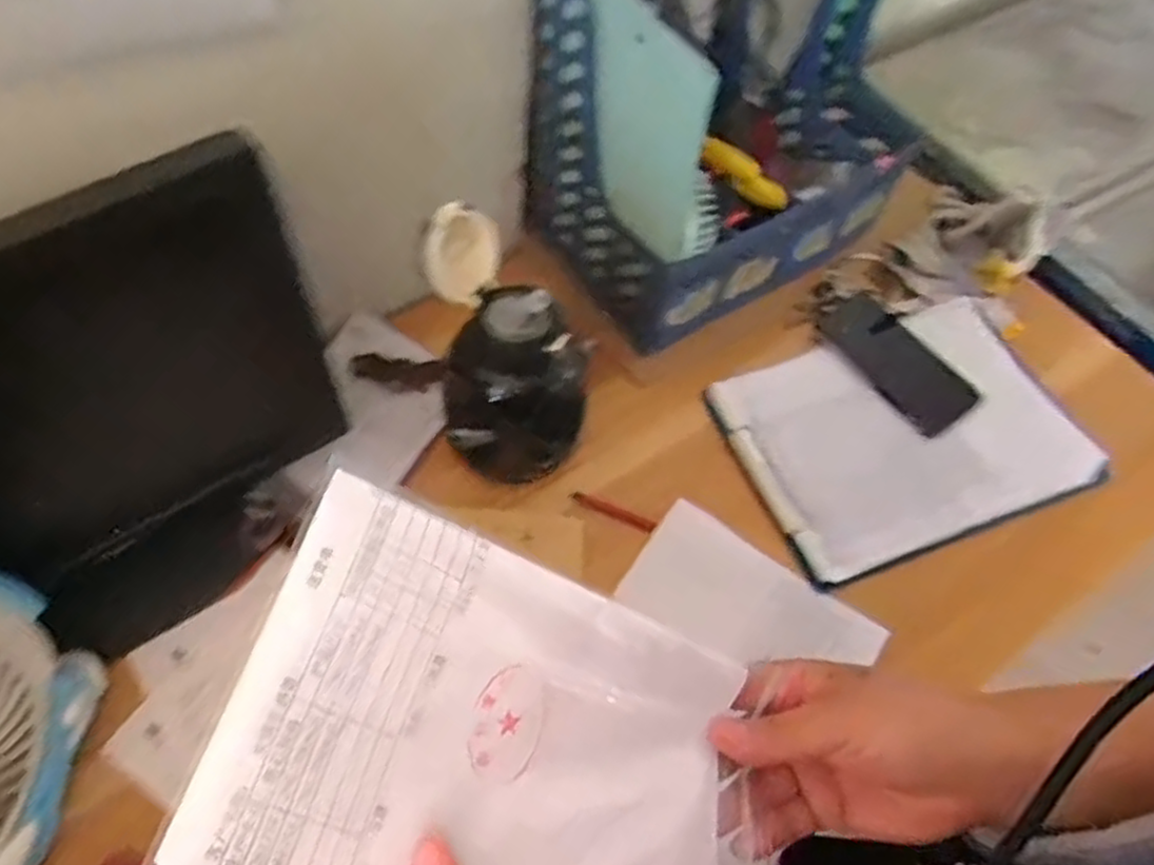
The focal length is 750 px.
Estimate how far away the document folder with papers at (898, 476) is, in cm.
71.3
